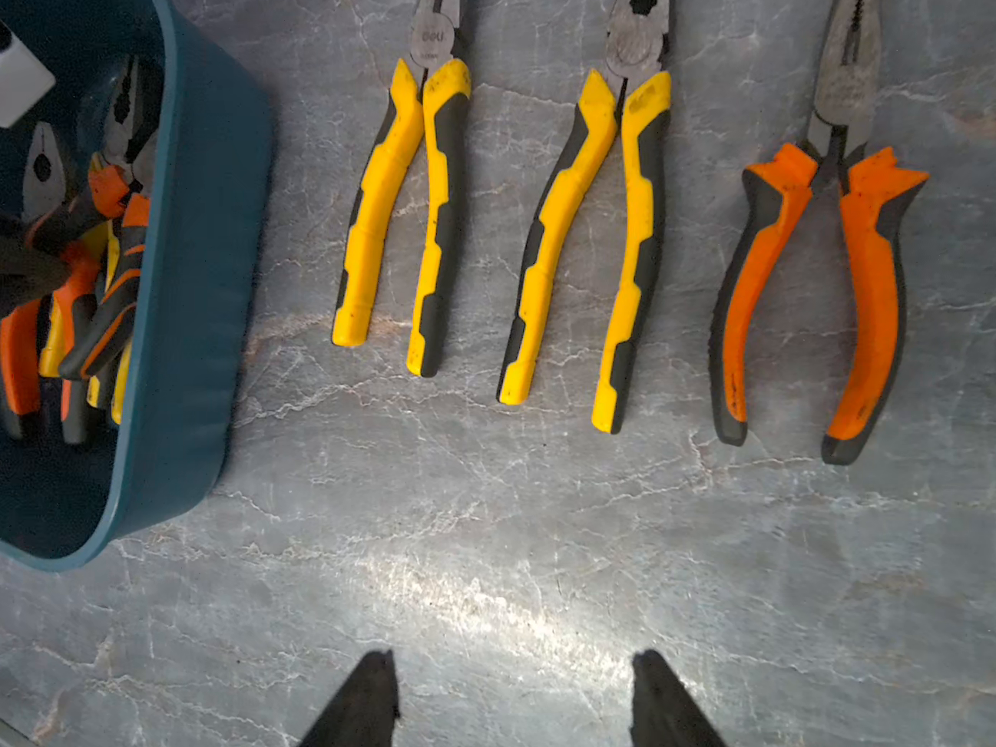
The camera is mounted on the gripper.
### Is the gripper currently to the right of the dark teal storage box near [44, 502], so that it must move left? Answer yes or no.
yes

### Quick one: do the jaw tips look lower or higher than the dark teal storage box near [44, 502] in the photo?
The jaw tips are lower in the photo.

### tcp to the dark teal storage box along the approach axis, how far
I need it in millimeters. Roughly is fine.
Around 156 millimetres forward.

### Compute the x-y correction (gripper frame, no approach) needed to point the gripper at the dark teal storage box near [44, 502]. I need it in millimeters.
It's 247 millimetres left and 84 millimetres down.

